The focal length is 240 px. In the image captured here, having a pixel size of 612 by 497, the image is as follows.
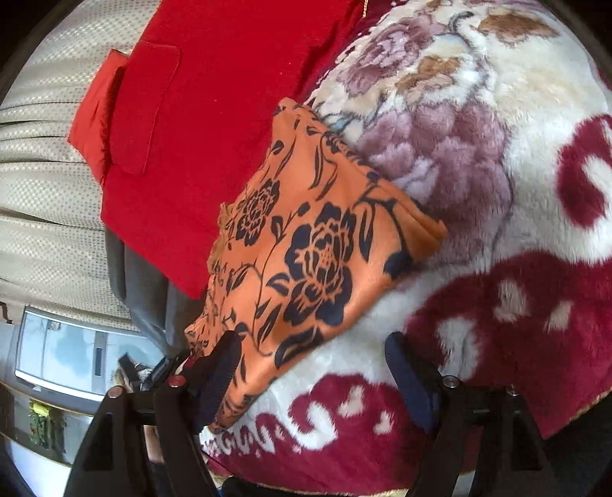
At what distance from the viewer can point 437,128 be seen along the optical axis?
10.0 cm

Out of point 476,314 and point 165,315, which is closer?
point 476,314

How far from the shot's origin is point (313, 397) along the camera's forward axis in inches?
5.88

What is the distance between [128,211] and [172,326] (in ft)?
1.67

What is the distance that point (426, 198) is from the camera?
0.11 metres

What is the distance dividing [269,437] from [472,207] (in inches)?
9.47

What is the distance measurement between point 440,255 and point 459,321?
0.106ft

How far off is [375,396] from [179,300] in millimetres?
797

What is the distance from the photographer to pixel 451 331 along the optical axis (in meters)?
0.09

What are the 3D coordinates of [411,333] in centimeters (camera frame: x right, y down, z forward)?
(5.1, 3.3, 10.5)

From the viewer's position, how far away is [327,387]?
14.1 cm

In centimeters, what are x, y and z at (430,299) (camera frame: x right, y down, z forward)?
(5.8, 1.6, 10.0)

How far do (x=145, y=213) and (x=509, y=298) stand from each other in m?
0.71

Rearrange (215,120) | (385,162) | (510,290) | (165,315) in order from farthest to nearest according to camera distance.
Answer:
(165,315) → (215,120) → (385,162) → (510,290)

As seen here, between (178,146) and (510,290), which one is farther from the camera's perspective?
(178,146)

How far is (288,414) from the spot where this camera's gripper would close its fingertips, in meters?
0.09

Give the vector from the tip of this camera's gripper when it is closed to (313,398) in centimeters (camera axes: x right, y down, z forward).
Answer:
(0.3, 5.7, 2.0)

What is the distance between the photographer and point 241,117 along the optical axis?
14.52 inches

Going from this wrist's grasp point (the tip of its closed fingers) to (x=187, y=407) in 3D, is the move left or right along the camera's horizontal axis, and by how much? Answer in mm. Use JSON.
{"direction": "left", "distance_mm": 43}

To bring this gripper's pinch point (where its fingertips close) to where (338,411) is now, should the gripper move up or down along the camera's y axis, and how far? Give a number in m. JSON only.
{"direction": "down", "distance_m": 0.056}

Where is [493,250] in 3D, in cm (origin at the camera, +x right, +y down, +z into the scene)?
(7.7, -0.6, 7.6)

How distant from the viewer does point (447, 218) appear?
9.8 cm

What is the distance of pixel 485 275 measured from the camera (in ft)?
0.26

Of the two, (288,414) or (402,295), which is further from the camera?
(288,414)

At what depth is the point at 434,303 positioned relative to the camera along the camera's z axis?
98 millimetres

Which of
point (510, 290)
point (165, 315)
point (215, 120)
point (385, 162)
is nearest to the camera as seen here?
point (510, 290)
